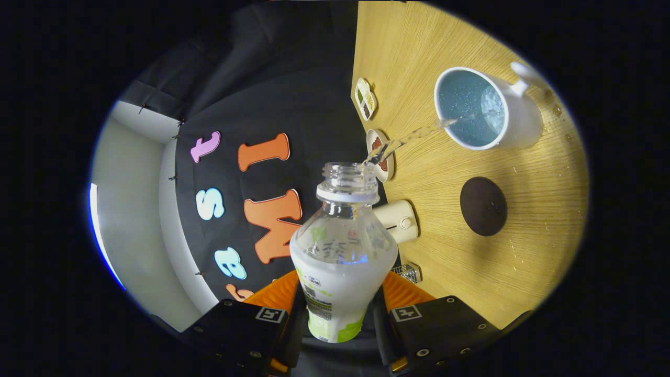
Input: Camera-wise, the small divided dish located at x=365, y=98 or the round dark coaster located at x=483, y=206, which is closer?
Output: the round dark coaster
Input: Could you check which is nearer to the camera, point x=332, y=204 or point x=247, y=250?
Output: point x=332, y=204
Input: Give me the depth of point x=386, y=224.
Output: ~37.6 cm
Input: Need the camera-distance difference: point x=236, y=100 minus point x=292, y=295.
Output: ~71.1 cm
